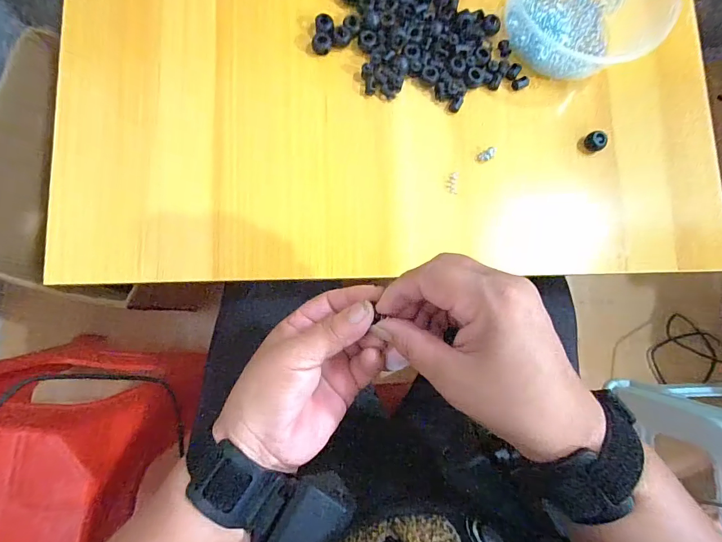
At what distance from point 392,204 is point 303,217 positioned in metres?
0.08

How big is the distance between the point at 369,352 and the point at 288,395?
54mm

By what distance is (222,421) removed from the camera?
235mm

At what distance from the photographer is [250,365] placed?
0.800ft

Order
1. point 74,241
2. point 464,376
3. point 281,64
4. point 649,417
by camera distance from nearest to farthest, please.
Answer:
point 464,376 < point 74,241 < point 281,64 < point 649,417

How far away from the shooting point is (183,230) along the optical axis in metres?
0.32

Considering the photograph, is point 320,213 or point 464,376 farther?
point 320,213

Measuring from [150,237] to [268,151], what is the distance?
120 mm

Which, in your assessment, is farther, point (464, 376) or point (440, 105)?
point (440, 105)

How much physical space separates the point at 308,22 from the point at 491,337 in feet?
1.07

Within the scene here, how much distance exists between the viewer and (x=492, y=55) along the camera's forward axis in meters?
0.36

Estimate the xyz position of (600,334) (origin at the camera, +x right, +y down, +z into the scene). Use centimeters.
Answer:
(54.1, 14.3, 88.1)

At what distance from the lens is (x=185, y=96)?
1.112 ft

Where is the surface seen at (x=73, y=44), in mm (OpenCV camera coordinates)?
(-245, -193, 332)

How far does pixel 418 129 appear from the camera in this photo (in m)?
0.34

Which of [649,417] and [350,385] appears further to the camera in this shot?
[649,417]

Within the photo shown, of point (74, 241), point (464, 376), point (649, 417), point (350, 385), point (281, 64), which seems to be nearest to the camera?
point (464, 376)

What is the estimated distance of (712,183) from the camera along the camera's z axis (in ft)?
1.20

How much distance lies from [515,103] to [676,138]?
0.16 metres

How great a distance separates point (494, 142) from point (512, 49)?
0.296ft

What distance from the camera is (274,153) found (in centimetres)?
33.4

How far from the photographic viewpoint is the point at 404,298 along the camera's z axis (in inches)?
8.66

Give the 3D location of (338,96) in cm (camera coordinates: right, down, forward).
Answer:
(-2.0, -15.6, 34.8)
